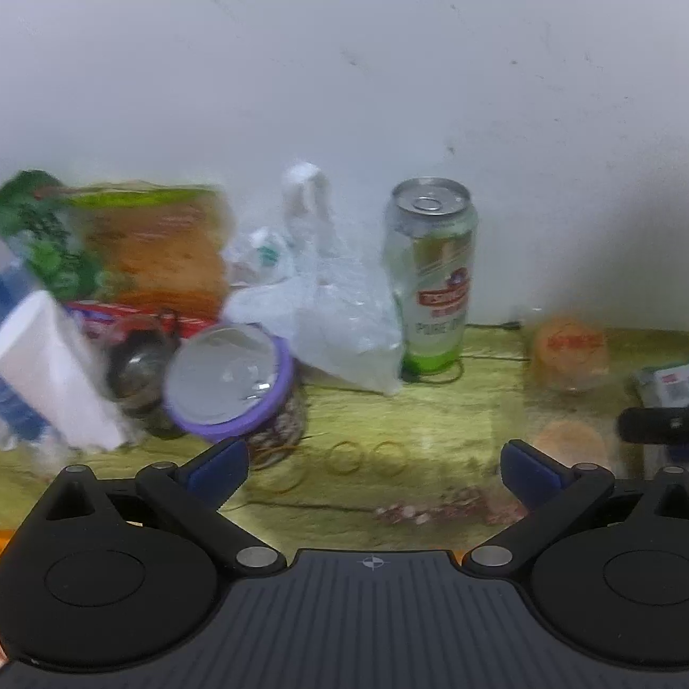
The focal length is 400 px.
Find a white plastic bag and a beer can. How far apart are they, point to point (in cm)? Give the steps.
White plastic bag: pixel (325, 297), depth ≈ 24.9 cm
Beer can: pixel (431, 216), depth ≈ 23.3 cm
Gap in the image plane ≈ 8.2 cm
Depth gap = 24.9 - 23.3 = 1.6 cm
Distance = √(gap in the image plane² + depth gap²) = √(8.2² + 1.6²) = 8.4 cm
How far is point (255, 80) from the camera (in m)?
0.216
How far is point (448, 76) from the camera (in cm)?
21.0
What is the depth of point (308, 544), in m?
0.267
